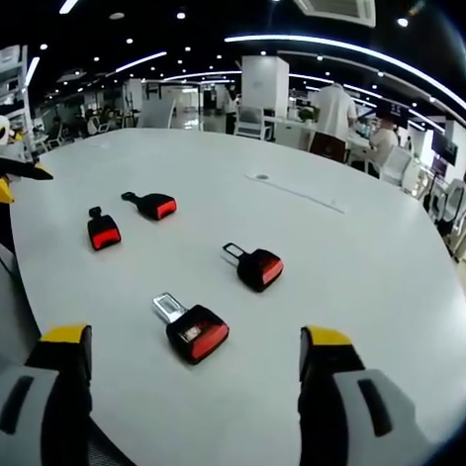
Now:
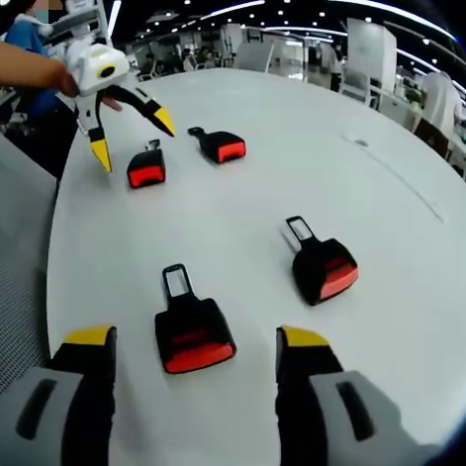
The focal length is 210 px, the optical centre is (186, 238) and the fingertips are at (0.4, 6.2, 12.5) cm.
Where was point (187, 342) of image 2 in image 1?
[196, 333]
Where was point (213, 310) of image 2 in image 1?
[204, 310]
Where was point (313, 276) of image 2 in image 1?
[254, 273]
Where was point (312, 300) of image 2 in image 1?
[258, 288]
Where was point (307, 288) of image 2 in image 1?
[252, 281]
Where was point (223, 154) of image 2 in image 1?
[160, 212]
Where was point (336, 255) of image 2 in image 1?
[264, 256]
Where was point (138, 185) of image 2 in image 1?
[99, 247]
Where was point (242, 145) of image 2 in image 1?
[173, 202]
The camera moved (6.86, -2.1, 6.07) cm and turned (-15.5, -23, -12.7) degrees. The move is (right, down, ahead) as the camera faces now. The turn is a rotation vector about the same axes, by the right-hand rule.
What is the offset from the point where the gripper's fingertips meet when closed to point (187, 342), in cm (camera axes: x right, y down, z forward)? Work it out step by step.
In image 1: (196, 333)
Lens distortion: large, but it mostly cancels out here
Without the rotation = (196, 333) rotated by (15.5, 23, 12.7) degrees = (266, 285)
Shift in x = 266 - 187 = 79 px
Pixels from centre = 266 - 186 = 80 px
Depth = (focal length · move right - pixels from centre · move ahead) / shift = (210 · 6.86 - 80 · 6.07) / 79 = (1440.6 - 485.6) / 79 = 955 / 79 = 12.1 cm
Right of the camera ≈ 0.0 cm
Down from the camera ≈ 6.5 cm
From the fingertips = (right, down, depth) - fingertips = (0.0, 6.5, 12.1) - (0.4, 6.2, 12.5) = (-0.4, 0.3, -0.4) cm
Is that point where the fingertips would close? yes
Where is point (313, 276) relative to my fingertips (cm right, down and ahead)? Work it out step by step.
In image 1: (254, 273)
Lens distortion: too large to triangulate
Depth ≈ 13.8 cm
Right of the camera ≈ 9.6 cm
Down from the camera ≈ 2.9 cm
From the fingertips = (right, down, depth) - fingertips = (9.6, 2.9, 13.8) - (0.4, 6.2, 12.5) = (9.2, -3.3, 1.3) cm
Is that point where the fingertips would close? no
